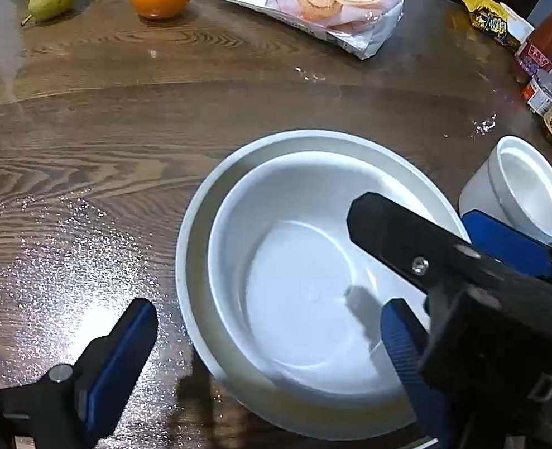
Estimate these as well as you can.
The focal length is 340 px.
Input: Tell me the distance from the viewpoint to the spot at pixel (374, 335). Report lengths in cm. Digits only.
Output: 15.5
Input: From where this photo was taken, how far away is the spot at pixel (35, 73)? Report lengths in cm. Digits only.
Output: 21.7
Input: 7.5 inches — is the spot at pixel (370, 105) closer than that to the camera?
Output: no
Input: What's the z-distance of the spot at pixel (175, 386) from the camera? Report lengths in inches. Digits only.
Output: 5.8
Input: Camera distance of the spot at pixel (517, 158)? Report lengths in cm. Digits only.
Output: 20.9
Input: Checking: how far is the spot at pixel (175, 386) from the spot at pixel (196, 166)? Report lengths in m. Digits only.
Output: 0.129
